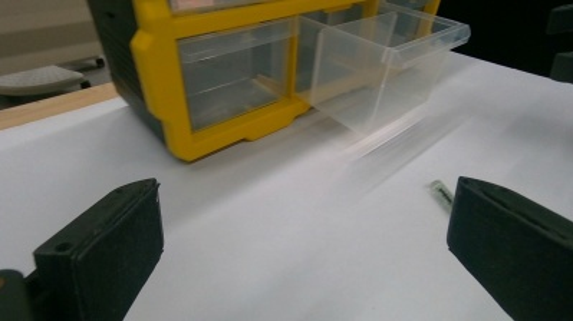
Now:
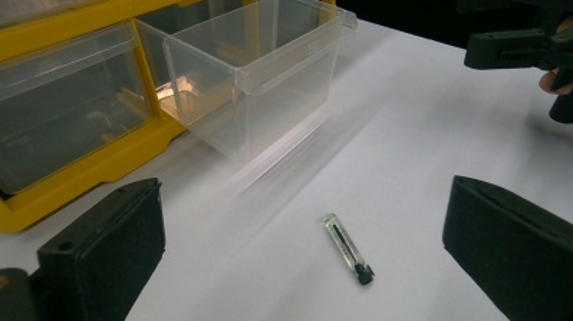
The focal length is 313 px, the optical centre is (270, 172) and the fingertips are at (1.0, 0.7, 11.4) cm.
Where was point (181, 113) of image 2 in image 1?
[313, 93]
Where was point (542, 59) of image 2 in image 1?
out of view
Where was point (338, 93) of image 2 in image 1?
[433, 101]
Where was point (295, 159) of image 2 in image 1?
[398, 143]
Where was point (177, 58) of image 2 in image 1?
[327, 45]
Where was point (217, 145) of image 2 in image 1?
[341, 120]
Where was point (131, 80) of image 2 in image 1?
[270, 68]
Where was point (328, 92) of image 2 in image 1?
[429, 95]
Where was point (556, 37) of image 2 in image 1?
out of view
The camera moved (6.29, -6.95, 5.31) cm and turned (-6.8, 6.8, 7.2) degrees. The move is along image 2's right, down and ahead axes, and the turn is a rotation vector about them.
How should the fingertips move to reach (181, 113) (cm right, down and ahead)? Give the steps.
In image 1: (313, 93)
Lens distortion: small
Without the rotation = (313, 93) rotated by (6.8, -6.8, -7.2) degrees = (264, 50)
Disparity in x = 264 - 181 = 83 px
Pixels from centre = 264 - 270 = -6 px
Depth = (focal length * move right - pixels from centre * move ahead) / disparity = (313 * 6.29 - (-6) * 5.31) / 83 = (1968.77 - (-31.86)) / 83 = 2000.63 / 83 = 24.1 cm
Right of the camera = (x - centre x) * depth / focal length = (181 - 270) * 24.1 / 313 = -6.9 cm
Down from the camera = (y - centre y) * depth / focal length = (113 - 172) * 24.1 / 313 = -4.5 cm
From the fingertips = (right, down, depth) - fingertips = (-6.9, -4.5, 24.1) - (1.0, 0.7, 11.4) = (-7.9, -5.2, 12.7) cm
Between the fingers? no
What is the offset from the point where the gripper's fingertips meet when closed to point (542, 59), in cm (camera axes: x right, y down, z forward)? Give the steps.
In image 1: out of view, so can't triangulate
Depth: about 20.1 cm
Right of the camera = (x - centre x) * depth / focal length = (542 - 270) * 20.1 / 313 = 17.5 cm
Down from the camera = (y - centre y) * depth / focal length = (59 - 172) * 20.1 / 313 = -7.3 cm
From the fingertips = (right, down, depth) - fingertips = (17.5, -7.3, 20.1) - (1.0, 0.7, 11.4) = (16.5, -8.0, 8.7) cm
Between the fingers? no
